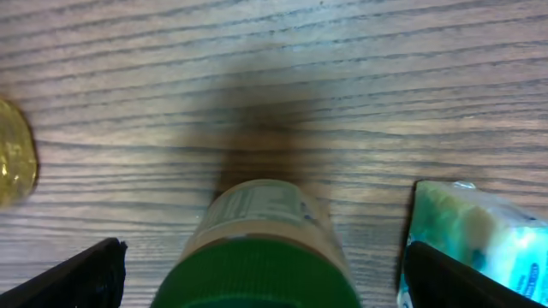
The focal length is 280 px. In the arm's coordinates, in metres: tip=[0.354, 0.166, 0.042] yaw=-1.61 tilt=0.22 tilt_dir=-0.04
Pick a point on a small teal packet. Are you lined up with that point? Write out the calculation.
Small teal packet: at (479, 231)
Where the gripper would land: (271, 201)
Error right in the image ≈ 0.075 m
Error up in the image ≈ 0.006 m (measured parallel to the ground, though from here the point appears below the landing spot)
Image right, in the arm's axes = (cos(yaw), sin(yaw)) = (cos(-1.61), sin(-1.61)) = (-0.039, -0.999)
Image up, in the arm's axes = (-sin(yaw), cos(yaw)) = (0.999, -0.039)
Move = error right × image right + error up × image up = 0.075 × (-0.039, -0.999) + 0.006 × (0.999, -0.039) = (0.003, -0.075) m
Target = tip + move = (0.354, 0.166) + (0.003, -0.075) = (0.357, 0.091) m
Distance to move = √(0.003² + (-0.075)²) = 0.075 m
Lined up (within 0.02 m)? 0.075 ≥ 0.02, so no
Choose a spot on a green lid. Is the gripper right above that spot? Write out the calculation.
Green lid: at (262, 257)
Where the gripper would land: (271, 201)
Error right in the image ≈ -0.003 m
Error up in the image ≈ 0.014 m (measured parallel to the ground, though from here the point appears below the landing spot)
Image right, in the arm's axes = (cos(yaw), sin(yaw)) = (cos(-1.61), sin(-1.61)) = (-0.039, -0.999)
Image up, in the arm's axes = (-sin(yaw), cos(yaw)) = (0.999, -0.039)
Move = error right × image right + error up × image up = -0.003 × (-0.039, -0.999) + 0.014 × (0.999, -0.039) = (0.014, 0.002) m
Target = tip + move = (0.354, 0.166) + (0.014, 0.002) = (0.368, 0.168) m
Distance to move = √(0.014² + 0.002²) = 0.014 m
Lined up (within 0.02 m)? 0.014 < 0.02, so yes
